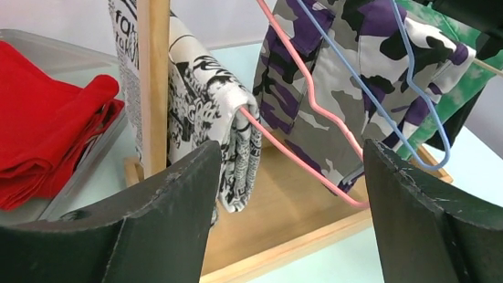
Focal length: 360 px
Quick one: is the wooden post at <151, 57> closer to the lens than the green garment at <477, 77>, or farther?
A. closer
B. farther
A.
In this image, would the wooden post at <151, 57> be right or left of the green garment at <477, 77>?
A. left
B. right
A.
